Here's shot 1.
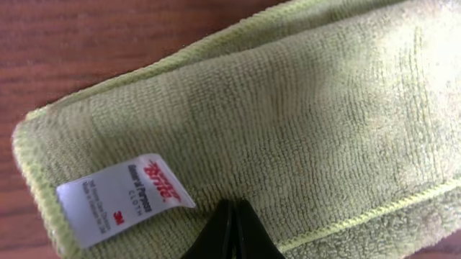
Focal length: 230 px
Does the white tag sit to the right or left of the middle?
left
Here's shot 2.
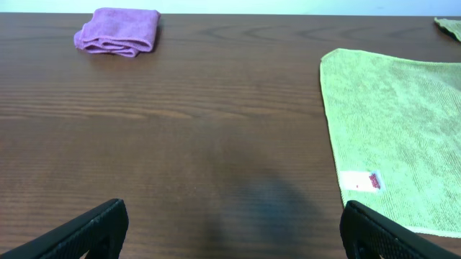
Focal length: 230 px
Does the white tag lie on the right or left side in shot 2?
right
